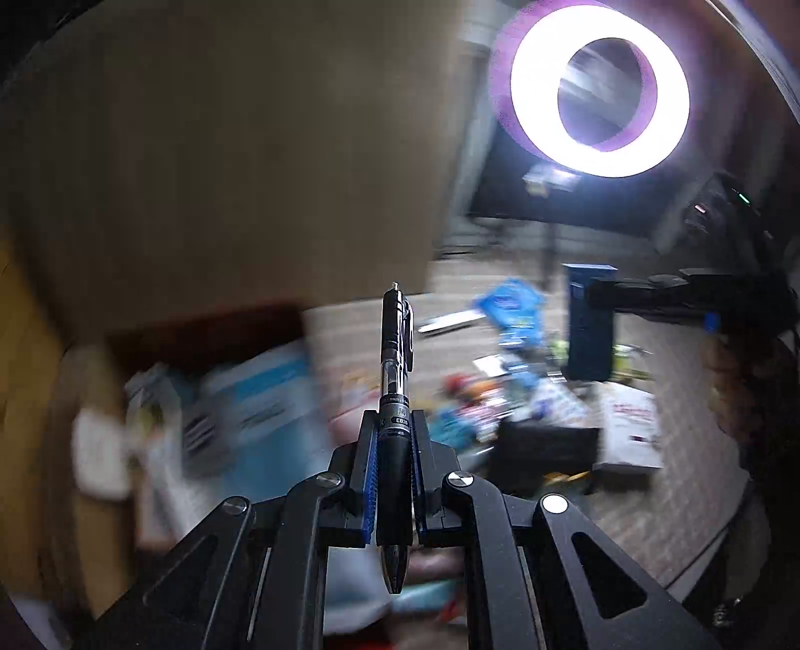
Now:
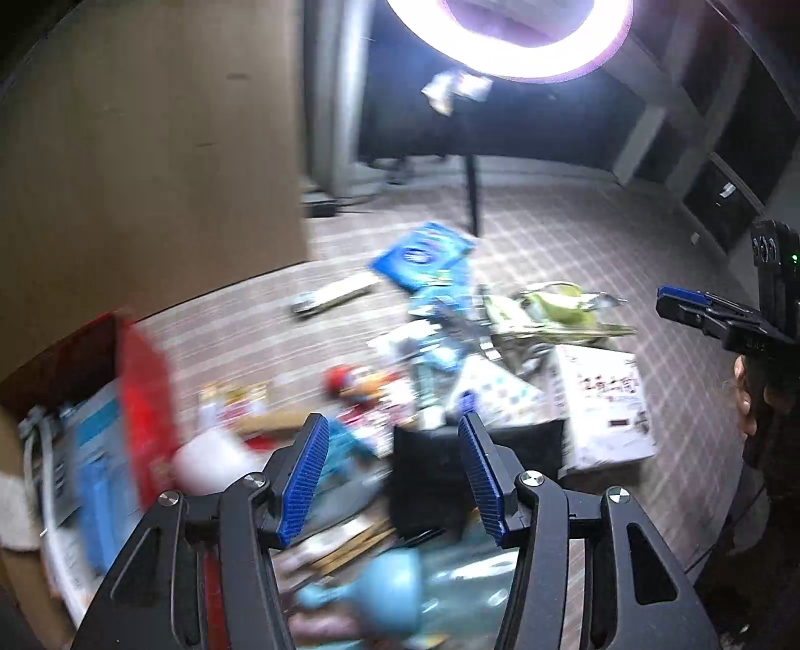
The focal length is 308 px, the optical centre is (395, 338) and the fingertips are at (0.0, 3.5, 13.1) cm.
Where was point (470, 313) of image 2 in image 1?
[542, 350]
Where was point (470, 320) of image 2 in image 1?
[542, 355]
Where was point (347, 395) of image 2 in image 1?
[460, 395]
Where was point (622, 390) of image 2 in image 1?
[642, 417]
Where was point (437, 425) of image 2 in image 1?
[523, 419]
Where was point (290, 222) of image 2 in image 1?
[425, 262]
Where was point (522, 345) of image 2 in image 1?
[575, 377]
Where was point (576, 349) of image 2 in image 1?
[612, 384]
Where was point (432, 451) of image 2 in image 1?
[519, 437]
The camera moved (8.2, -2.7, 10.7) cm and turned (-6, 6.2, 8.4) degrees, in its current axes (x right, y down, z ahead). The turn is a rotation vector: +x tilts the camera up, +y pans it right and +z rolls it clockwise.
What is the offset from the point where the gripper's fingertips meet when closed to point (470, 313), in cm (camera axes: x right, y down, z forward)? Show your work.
In image 1: (542, 350)
Lens distortion: too large to triangulate
Estimated depth ≈ 30.6 cm
Right of the camera = (x - centre x) * depth / focal length = (470 - 395) * 30.6 / 308 = 7.5 cm
Down from the camera = (y - centre y) * depth / focal length = (313 - 338) * 30.6 / 308 = -2.5 cm
From the fingertips = (right, down, depth) - fingertips = (7.5, -2.5, 30.6) - (0.0, 3.5, 13.1) = (7.5, -6.0, 17.5) cm
Between the fingers? no
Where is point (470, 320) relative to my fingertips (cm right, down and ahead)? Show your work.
In image 1: (542, 355)
Lens distortion: too large to triangulate
Estimated depth ≈ 29.1 cm
Right of the camera = (x - centre x) * depth / focal length = (470 - 395) * 29.1 / 308 = 7.1 cm
Down from the camera = (y - centre y) * depth / focal length = (320 - 338) * 29.1 / 308 = -1.7 cm
From the fingertips = (right, down, depth) - fingertips = (7.1, -1.7, 29.1) - (0.0, 3.5, 13.1) = (7.1, -5.2, 16.0) cm
Between the fingers? no
